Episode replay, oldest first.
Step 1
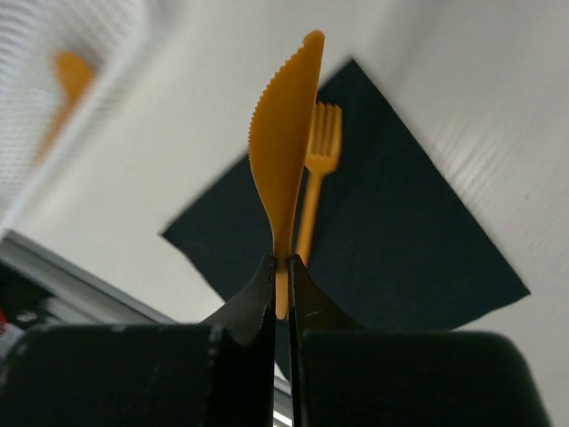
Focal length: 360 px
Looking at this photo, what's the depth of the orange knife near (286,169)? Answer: 120mm
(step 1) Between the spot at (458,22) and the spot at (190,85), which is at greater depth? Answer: the spot at (190,85)
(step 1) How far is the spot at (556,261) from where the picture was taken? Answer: 225mm
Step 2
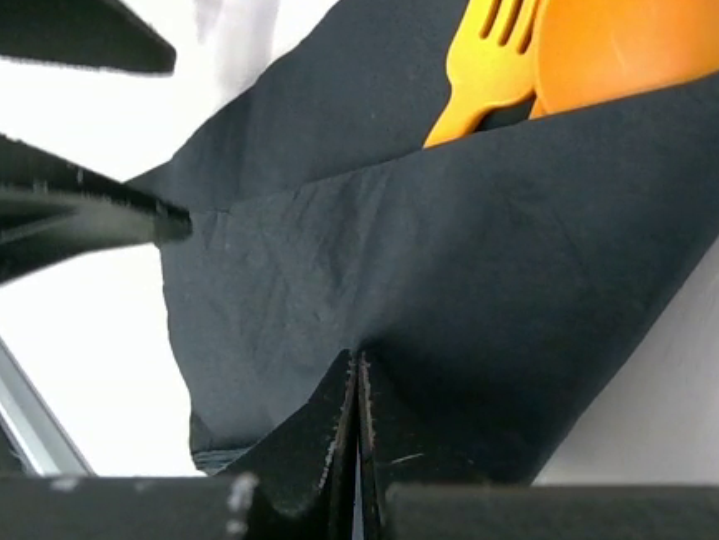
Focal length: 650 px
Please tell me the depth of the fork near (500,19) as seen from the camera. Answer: 136mm
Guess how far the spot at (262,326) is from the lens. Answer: 184mm
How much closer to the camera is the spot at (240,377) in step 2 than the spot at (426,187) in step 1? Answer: 36mm
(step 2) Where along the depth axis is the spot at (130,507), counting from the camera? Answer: 35mm
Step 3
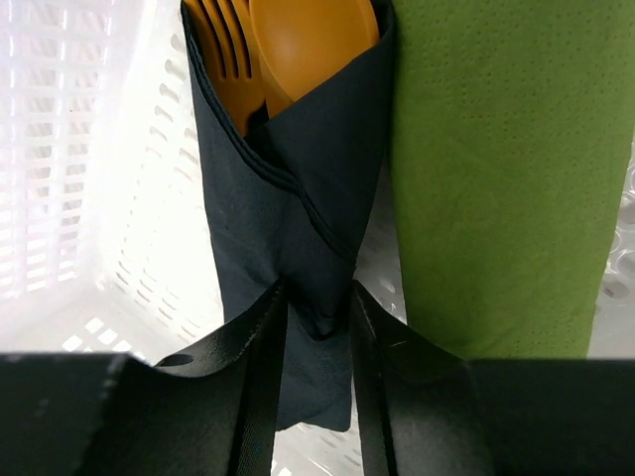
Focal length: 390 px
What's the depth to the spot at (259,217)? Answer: 123mm
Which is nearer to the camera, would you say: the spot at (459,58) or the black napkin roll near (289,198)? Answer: the spot at (459,58)
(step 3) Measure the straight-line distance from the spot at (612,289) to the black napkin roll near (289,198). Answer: 97mm
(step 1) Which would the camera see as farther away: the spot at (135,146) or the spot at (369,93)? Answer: the spot at (135,146)
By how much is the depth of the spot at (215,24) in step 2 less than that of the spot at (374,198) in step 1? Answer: 33mm
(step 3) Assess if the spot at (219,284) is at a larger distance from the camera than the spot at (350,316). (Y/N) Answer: Y
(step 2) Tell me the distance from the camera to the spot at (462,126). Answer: 144mm
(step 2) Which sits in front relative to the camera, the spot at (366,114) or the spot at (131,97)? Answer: the spot at (366,114)
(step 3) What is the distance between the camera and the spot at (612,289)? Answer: 110mm
